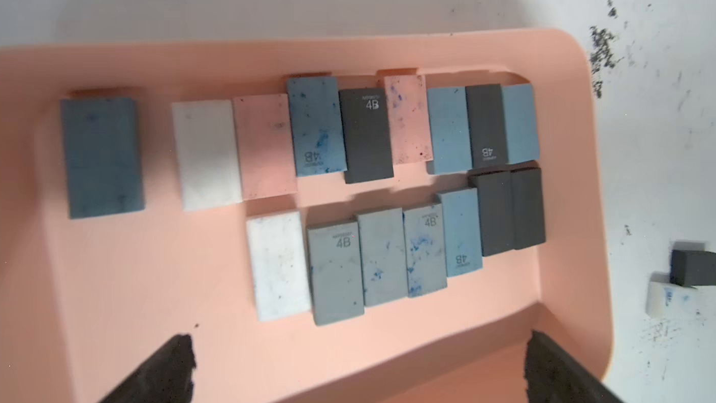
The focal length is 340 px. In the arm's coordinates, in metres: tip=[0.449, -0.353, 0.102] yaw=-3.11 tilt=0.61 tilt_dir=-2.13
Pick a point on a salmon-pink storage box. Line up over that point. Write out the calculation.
Salmon-pink storage box: at (397, 385)
Spot straight below the gripper: (302, 273)
Offset right in the picture ≈ 0.057 m
Offset up in the picture ≈ -0.068 m
Picture right, in the arm's axes = (cos(yaw), sin(yaw)) = (cos(-3.11), sin(-3.11)) = (-1.000, -0.032)
Picture up, in the arm's axes = (-sin(yaw), cos(yaw)) = (0.032, -1.000)
Move = offset right × picture right + offset up × picture up = 0.057 × (-1.000, -0.032) + (-0.068) × (0.032, -1.000) = (-0.059, 0.066) m
Target = tip + move = (0.449, -0.353) + (-0.059, 0.066) = (0.390, -0.287) m
Distance to move = √((-0.059)² + 0.066²) = 0.089 m
Lined up to begin with (within 0.02 m)? 0.089 ≥ 0.02, so no
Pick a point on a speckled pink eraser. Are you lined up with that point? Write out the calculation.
Speckled pink eraser: at (404, 89)
Spot straight below the gripper: (302, 273)
Offset right in the picture ≈ 0.055 m
Offset up in the picture ≈ 0.085 m
Picture right, in the arm's axes = (cos(yaw), sin(yaw)) = (cos(-3.11), sin(-3.11)) = (-1.000, -0.032)
Picture up, in the arm's axes = (-sin(yaw), cos(yaw)) = (0.032, -1.000)
Move = offset right × picture right + offset up × picture up = 0.055 × (-1.000, -0.032) + 0.085 × (0.032, -1.000) = (-0.052, -0.087) m
Target = tip + move = (0.449, -0.353) + (-0.052, -0.087) = (0.397, -0.440) m
Distance to move = √((-0.052)² + (-0.087)²) = 0.101 m
Lined up (within 0.02 m)? 0.101 ≥ 0.02, so no
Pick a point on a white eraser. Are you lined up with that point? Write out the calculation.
White eraser: at (201, 119)
Spot straight below the gripper: (302, 273)
Offset right in the picture ≈ -0.044 m
Offset up in the picture ≈ 0.066 m
Picture right, in the arm's axes = (cos(yaw), sin(yaw)) = (cos(-3.11), sin(-3.11)) = (-1.000, -0.032)
Picture up, in the arm's axes = (-sin(yaw), cos(yaw)) = (0.032, -1.000)
Move = offset right × picture right + offset up × picture up = -0.044 × (-1.000, -0.032) + 0.066 × (0.032, -1.000) = (0.046, -0.065) m
Target = tip + move = (0.449, -0.353) + (0.046, -0.065) = (0.495, -0.418) m
Distance to move = √(0.046² + (-0.065)²) = 0.080 m
Lined up (within 0.02 m)? 0.080 ≥ 0.02, so no
